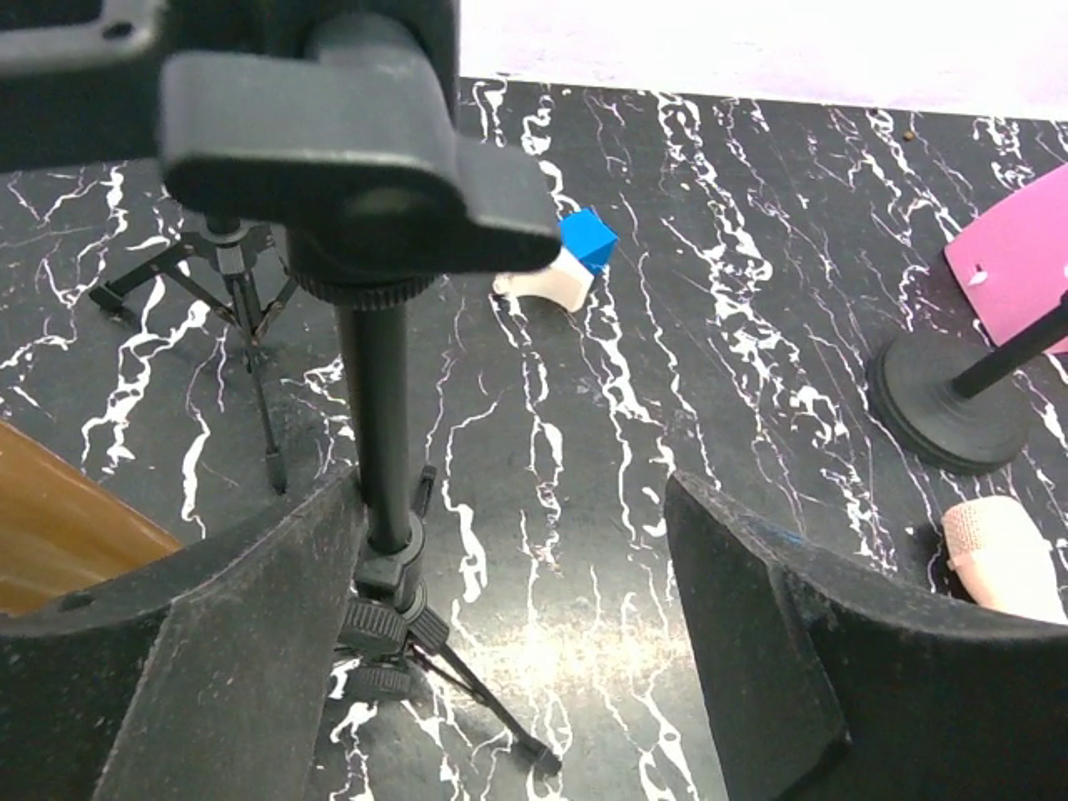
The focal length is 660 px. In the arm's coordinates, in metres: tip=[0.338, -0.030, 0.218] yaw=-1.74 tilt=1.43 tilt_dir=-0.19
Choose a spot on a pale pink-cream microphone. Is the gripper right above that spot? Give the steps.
Pale pink-cream microphone: pixel (998, 554)
Where the gripper would land: (442, 656)
Error right in the image: about 0.298 m
Error up in the image: about 0.056 m
Image right, in the arm's axes = (cos(yaw), sin(yaw)) = (cos(-1.74), sin(-1.74)) = (-0.168, -0.986)
Image up, in the arm's axes = (-sin(yaw), cos(yaw)) = (0.986, -0.168)
Move = error right * image right + error up * image up = 0.298 * (-0.168, -0.986) + 0.056 * (0.986, -0.168) = (0.005, -0.303) m
New position = tip + move = (0.338, -0.030) + (0.005, -0.303) = (0.343, -0.333) m
Length of the move = sqrt(0.005^2 + (-0.303)^2) = 0.303 m
Lined up (within 0.02 m)? 0.303 >= 0.02, so no
